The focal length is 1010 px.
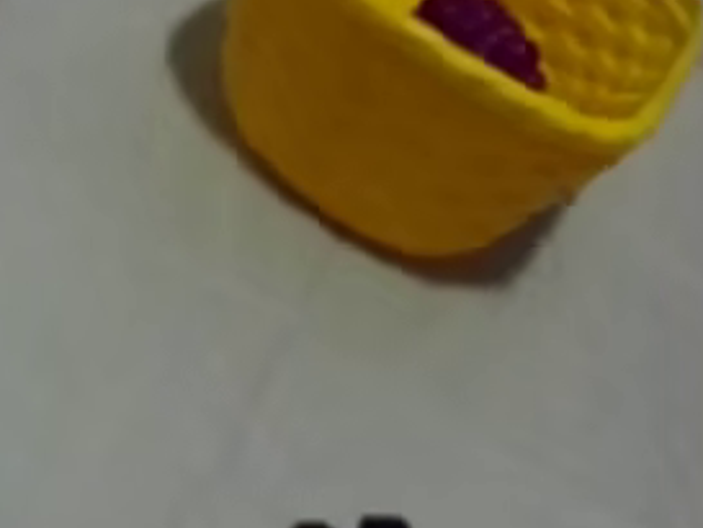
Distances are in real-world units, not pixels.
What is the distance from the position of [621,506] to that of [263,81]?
21.4cm

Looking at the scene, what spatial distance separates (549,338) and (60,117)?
0.218m

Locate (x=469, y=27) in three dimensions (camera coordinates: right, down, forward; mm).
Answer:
(55, -112, 463)

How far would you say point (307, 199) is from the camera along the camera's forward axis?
397 mm

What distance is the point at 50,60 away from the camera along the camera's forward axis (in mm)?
395

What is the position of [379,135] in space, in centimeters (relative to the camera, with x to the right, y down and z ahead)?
(1.0, -4.6, 35.4)

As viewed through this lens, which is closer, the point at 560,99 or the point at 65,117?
the point at 65,117

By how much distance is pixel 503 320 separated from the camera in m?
0.405

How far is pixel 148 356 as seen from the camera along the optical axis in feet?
1.076

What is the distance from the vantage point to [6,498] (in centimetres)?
27.7

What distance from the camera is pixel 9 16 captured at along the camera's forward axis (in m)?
0.402

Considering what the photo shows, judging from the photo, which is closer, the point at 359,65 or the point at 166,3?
the point at 359,65

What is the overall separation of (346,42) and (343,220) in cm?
8.2

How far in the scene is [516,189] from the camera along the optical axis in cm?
35.4

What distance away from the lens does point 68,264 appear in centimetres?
33.8

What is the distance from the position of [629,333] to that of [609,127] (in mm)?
132

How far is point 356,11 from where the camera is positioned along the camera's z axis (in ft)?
1.067

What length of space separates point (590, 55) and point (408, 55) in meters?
0.195

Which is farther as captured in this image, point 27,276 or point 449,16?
point 449,16

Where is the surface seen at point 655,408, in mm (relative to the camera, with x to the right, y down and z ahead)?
(129, 61, 410)

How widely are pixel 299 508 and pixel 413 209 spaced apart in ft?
0.400
